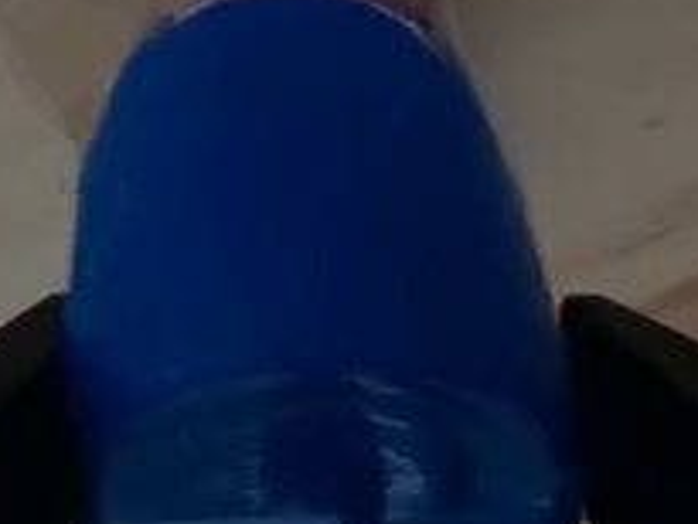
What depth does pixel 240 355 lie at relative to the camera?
0.082 m

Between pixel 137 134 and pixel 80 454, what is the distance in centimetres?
3.0

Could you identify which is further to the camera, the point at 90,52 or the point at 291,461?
the point at 90,52

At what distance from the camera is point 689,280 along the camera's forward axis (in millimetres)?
178

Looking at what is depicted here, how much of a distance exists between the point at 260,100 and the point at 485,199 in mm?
22

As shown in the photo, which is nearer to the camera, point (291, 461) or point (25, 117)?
point (291, 461)

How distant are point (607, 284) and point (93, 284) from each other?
0.105 metres

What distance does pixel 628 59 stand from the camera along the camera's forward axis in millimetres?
160

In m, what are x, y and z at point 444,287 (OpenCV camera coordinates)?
(0.007, 0.002, 0.089)

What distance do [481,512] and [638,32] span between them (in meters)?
0.092

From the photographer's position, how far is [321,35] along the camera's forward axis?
104 millimetres

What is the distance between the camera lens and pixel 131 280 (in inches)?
3.55

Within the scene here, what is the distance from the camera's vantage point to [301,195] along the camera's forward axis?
0.299ft

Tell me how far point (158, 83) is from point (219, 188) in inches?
0.73

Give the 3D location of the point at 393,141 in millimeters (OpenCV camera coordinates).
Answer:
(4, -11, 97)

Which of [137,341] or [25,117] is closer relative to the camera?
[137,341]

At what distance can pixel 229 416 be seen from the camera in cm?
8.3

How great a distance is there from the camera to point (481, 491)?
0.088 metres

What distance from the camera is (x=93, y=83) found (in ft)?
0.522

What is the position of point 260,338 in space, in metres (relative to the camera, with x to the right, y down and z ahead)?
(-0.007, 0.006, 0.083)

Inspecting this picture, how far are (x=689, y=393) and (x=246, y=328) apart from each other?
0.109ft
